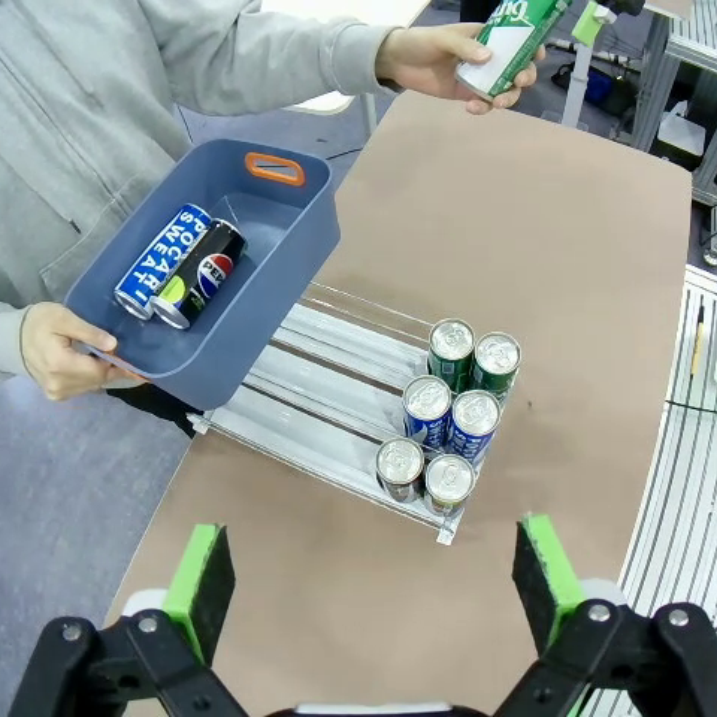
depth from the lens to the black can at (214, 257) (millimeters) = 528
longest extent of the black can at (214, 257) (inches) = 4.6
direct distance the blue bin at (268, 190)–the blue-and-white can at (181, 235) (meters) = 0.119
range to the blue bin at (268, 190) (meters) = 0.598
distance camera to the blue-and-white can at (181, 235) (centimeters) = 54.3
